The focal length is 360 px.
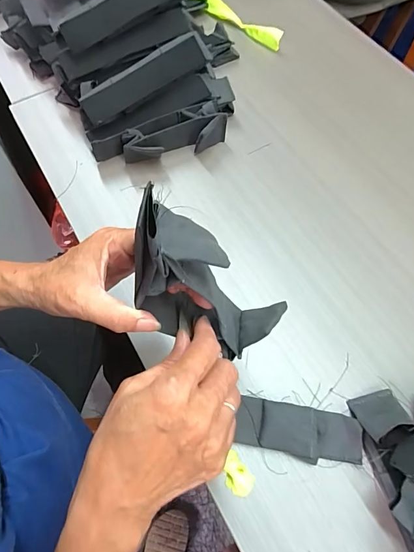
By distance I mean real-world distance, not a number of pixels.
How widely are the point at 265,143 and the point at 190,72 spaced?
0.146 m

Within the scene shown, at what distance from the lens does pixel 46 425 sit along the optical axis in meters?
0.302

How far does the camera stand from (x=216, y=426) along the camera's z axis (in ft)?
0.740

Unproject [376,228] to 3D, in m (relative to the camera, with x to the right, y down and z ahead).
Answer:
(0.217, -0.061, 0.490)

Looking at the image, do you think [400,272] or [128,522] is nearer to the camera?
[128,522]

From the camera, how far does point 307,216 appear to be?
0.494 metres

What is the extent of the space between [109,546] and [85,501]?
0.028 m

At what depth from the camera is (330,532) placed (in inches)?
13.67

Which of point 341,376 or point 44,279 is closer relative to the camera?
point 44,279

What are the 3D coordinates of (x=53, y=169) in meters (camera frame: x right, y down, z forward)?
(-0.222, -0.153, 0.506)

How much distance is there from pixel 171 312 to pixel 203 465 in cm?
11.1

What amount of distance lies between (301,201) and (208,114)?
0.174 m

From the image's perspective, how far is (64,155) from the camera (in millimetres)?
518

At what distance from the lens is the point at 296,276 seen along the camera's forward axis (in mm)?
460

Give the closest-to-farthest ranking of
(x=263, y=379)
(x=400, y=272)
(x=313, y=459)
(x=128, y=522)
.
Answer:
(x=128, y=522), (x=313, y=459), (x=263, y=379), (x=400, y=272)

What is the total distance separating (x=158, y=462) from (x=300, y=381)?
234mm

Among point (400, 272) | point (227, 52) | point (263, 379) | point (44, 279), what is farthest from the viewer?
point (227, 52)

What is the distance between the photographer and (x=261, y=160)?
53.1cm

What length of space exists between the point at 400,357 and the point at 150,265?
33.7 cm

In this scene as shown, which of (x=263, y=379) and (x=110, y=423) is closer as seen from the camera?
(x=110, y=423)

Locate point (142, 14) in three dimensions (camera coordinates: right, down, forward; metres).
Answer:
(-0.090, -0.361, 0.497)

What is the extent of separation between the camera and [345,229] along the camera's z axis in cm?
48.9

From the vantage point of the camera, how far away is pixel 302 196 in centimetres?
50.4
